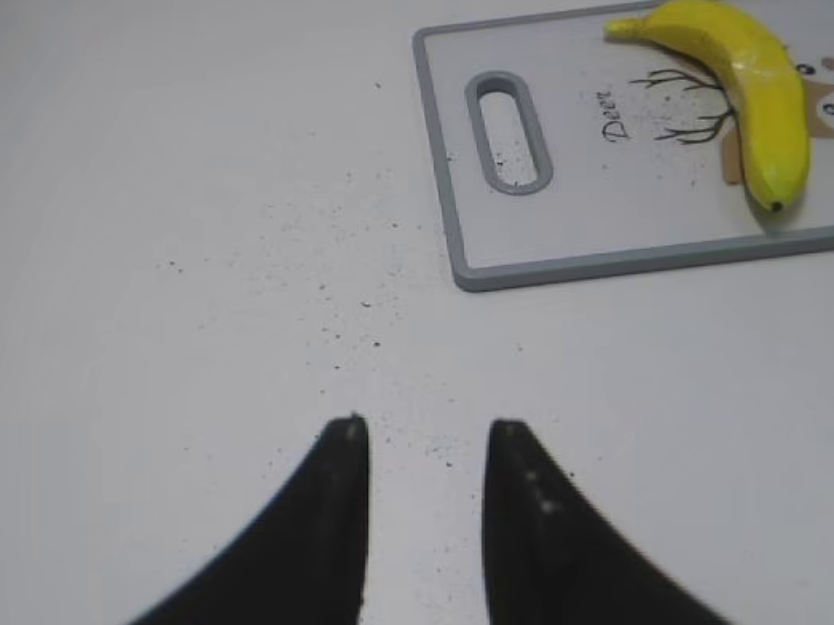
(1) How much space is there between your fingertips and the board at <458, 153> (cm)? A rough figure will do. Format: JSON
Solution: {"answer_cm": 37}
